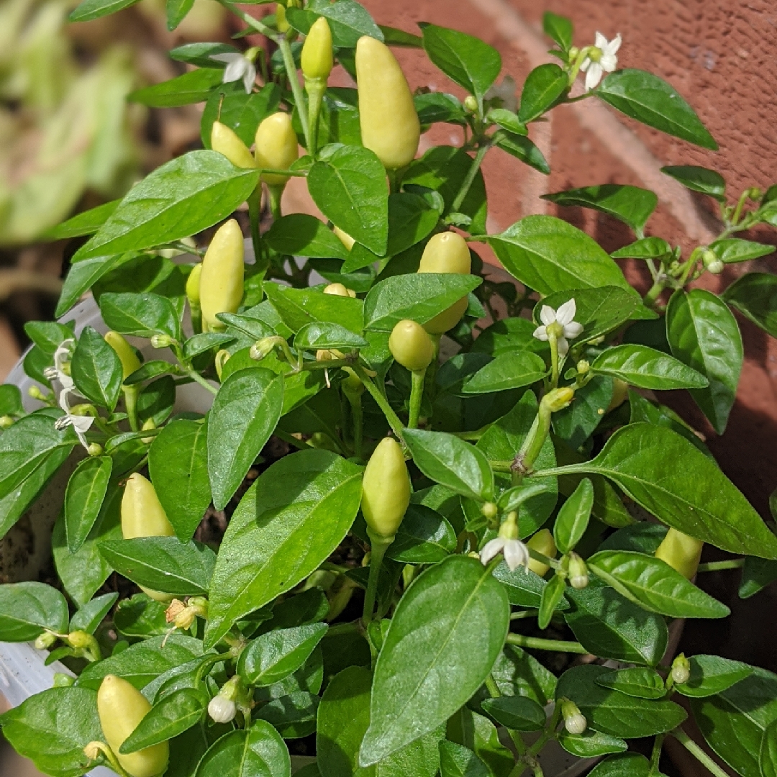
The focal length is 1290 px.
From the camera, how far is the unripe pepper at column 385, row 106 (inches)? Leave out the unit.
12.3
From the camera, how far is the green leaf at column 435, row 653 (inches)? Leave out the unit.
9.8
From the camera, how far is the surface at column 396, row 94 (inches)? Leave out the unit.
12.3
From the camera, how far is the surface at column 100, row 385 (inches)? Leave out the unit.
12.9
